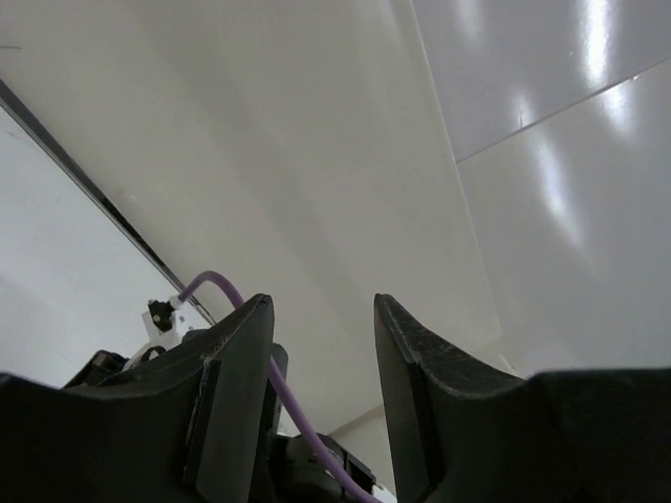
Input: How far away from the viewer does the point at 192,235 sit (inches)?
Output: Depth: 29.1 in.
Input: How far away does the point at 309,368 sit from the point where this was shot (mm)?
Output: Estimated at 966 mm.
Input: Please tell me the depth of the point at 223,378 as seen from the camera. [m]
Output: Estimated at 0.088 m.
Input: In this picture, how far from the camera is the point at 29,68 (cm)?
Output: About 56.1 cm.
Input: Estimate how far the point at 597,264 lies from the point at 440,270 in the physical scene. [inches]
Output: ~16.9 in
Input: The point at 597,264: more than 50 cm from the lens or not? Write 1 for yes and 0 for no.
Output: 1
